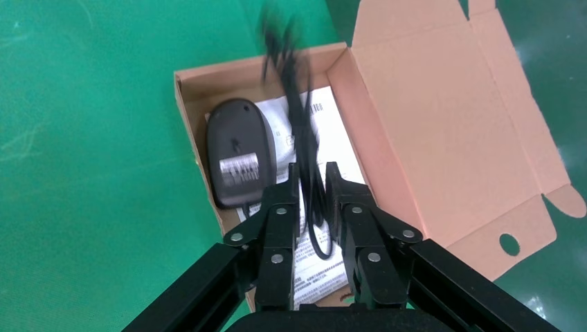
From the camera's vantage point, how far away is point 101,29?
0.276 m

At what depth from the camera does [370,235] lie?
0.099m

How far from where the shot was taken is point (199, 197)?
277mm

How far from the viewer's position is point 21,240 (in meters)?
0.228

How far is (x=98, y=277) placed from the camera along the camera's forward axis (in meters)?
0.241

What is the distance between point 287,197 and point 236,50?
24.5 cm

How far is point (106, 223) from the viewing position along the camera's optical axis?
0.820 feet

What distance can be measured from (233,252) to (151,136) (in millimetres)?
220

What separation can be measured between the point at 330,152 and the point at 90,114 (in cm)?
22.3

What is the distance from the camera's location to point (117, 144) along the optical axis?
26.3 cm

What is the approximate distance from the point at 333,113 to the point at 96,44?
23.4 centimetres

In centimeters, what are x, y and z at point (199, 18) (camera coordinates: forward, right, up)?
(30.9, -9.9, 15.6)

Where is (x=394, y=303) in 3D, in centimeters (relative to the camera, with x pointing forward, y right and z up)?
(7.3, 2.4, -3.3)

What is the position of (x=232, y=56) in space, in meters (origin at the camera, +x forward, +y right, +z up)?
(0.315, -0.066, 0.118)

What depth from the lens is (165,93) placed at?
0.284 m

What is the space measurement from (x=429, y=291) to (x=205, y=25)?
317 millimetres

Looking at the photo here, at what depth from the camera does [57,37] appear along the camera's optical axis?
263mm

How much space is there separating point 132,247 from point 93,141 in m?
0.097
